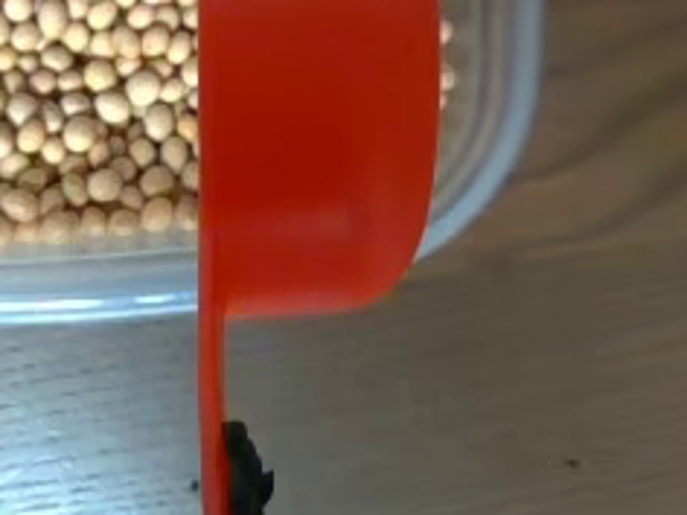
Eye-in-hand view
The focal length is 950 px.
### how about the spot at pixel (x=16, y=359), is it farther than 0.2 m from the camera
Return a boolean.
True

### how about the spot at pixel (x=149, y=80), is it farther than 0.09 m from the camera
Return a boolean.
True

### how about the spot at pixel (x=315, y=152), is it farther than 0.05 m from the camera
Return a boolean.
True

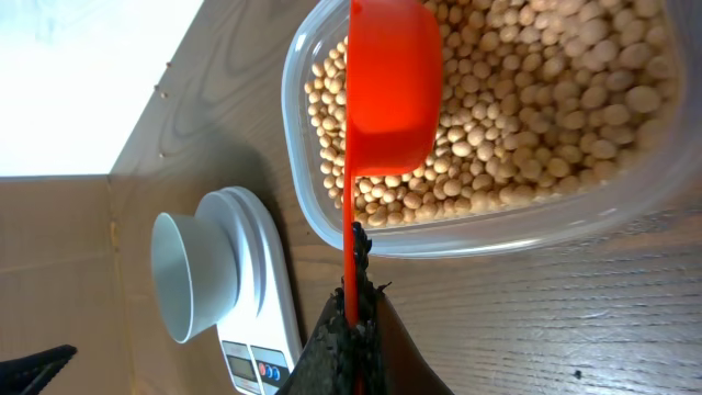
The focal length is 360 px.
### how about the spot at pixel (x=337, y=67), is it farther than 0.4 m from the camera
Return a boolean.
False

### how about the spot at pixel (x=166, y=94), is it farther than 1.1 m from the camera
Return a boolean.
False

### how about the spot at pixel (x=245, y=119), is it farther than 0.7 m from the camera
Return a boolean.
False

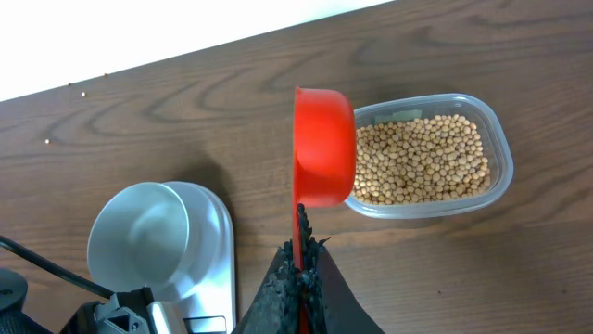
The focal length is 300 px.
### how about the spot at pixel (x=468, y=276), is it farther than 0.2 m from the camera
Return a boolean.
True

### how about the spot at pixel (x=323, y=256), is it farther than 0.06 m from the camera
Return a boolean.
True

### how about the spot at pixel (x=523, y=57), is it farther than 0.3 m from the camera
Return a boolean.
True

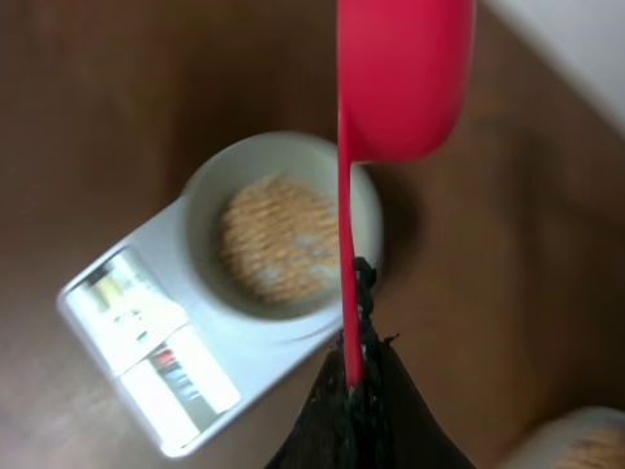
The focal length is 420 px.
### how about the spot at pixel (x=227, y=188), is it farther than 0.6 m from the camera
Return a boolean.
False

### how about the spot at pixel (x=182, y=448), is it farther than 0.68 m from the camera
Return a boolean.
False

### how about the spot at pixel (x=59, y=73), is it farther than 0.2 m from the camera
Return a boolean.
True

